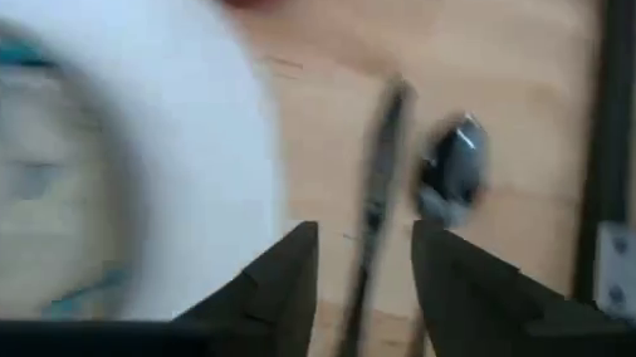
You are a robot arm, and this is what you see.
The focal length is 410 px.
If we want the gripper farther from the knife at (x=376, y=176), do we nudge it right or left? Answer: left
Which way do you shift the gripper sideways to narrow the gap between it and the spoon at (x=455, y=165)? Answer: right
